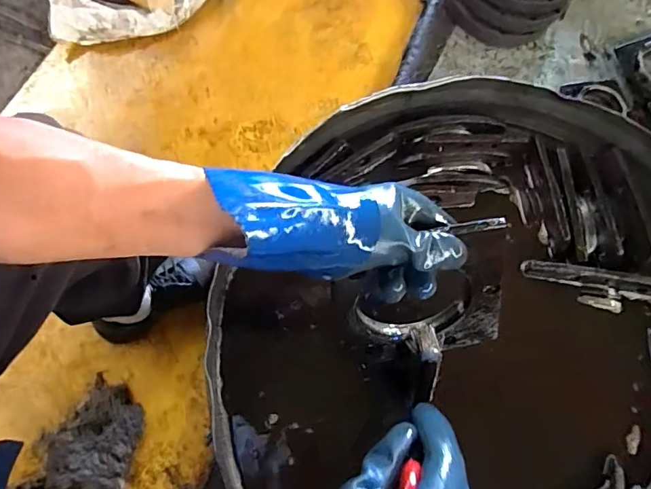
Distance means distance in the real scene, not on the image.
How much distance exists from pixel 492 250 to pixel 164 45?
882 millimetres

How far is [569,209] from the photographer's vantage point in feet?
1.794

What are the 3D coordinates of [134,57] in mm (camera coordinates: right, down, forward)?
(-414, -406, 1079)

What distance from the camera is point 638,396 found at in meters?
0.497

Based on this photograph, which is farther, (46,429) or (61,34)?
(61,34)

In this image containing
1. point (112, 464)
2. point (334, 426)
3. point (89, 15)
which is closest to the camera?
point (334, 426)

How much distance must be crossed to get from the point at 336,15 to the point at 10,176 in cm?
99.4

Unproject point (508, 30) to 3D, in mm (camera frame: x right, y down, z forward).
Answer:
(397, -460, 1052)

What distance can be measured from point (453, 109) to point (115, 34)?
816mm

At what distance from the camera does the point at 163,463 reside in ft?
2.616

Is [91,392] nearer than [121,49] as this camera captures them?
Yes

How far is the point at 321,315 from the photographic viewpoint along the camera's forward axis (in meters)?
0.563

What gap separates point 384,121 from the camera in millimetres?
600

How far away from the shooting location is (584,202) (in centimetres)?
57.0

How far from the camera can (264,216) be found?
0.315 meters

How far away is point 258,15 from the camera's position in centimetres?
114.3

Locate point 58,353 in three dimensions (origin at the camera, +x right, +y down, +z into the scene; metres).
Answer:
(-0.470, 0.192, 0.878)

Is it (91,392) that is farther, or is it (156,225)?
(91,392)

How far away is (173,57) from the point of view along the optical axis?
109.2 cm

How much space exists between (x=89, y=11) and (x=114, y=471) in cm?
89.3

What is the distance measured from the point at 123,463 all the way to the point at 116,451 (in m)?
0.020

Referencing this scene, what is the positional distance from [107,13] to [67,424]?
0.820 m

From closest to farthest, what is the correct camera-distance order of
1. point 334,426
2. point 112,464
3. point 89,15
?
point 334,426 → point 112,464 → point 89,15
